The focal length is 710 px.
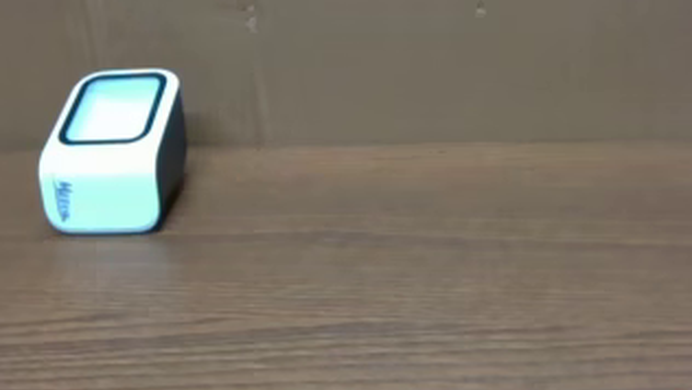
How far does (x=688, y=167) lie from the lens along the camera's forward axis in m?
0.557

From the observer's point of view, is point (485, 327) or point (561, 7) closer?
point (485, 327)

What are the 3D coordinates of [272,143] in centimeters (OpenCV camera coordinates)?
(-6.8, -4.8, 65.4)

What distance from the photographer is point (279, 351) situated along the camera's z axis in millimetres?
393

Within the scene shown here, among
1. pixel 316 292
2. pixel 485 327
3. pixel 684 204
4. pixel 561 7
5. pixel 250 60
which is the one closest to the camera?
pixel 485 327

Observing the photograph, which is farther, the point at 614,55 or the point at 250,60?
the point at 250,60

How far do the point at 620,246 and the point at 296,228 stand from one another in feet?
0.717

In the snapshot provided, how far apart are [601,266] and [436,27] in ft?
0.803

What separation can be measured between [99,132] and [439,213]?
258mm

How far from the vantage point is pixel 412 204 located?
0.532 m

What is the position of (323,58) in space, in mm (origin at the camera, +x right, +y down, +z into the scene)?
(-20, -119, 611)

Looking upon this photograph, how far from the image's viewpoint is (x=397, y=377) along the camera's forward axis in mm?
370

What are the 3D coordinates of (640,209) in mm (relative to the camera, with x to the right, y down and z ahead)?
(206, 10, 504)

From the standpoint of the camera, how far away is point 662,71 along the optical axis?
1.898 ft

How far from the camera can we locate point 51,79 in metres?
0.657

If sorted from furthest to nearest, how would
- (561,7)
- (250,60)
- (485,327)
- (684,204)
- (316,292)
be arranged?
(250,60) → (561,7) → (684,204) → (316,292) → (485,327)

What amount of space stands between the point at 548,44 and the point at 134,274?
37.0cm

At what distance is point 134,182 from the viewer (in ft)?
1.644

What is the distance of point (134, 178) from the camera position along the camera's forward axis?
19.70 inches

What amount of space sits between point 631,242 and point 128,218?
347 millimetres

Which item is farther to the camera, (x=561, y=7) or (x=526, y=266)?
(x=561, y=7)

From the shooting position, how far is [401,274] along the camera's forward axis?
453mm

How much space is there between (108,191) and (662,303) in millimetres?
369
